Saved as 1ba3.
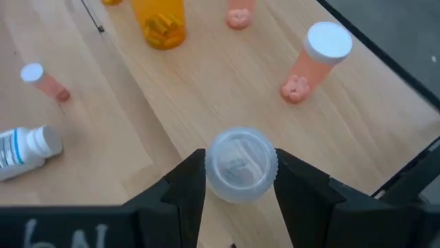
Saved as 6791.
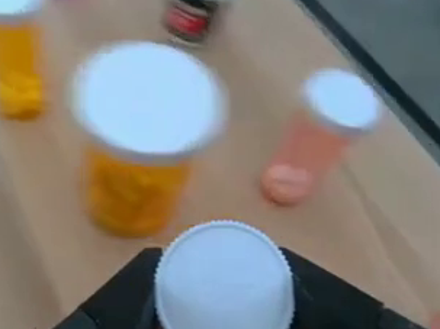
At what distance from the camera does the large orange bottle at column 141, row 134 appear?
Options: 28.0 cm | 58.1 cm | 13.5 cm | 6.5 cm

13.5 cm

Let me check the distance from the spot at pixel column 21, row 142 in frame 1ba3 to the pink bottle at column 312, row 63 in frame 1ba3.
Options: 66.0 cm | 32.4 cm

32.4 cm

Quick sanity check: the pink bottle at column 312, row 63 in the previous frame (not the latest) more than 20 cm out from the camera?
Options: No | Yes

No

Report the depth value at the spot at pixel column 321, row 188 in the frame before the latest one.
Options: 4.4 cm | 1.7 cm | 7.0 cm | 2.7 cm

7.0 cm

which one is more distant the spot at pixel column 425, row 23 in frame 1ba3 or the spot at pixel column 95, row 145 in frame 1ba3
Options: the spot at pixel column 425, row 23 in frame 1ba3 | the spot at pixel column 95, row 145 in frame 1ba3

the spot at pixel column 425, row 23 in frame 1ba3

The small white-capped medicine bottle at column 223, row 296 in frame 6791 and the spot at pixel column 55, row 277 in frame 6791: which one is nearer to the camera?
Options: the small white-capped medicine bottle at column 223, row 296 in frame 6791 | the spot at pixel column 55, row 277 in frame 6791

the small white-capped medicine bottle at column 223, row 296 in frame 6791

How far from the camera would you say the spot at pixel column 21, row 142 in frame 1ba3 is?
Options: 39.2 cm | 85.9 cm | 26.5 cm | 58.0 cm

26.5 cm

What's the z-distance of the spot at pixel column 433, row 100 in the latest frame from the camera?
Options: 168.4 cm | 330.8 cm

168.4 cm

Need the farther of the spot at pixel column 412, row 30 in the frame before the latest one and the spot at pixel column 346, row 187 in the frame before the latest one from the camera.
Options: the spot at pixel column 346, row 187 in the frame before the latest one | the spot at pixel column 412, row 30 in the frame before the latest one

the spot at pixel column 412, row 30 in the frame before the latest one

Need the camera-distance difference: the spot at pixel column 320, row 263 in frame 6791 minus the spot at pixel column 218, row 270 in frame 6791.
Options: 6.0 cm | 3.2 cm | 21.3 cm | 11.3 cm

11.3 cm

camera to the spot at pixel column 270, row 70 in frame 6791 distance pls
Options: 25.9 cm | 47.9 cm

25.9 cm

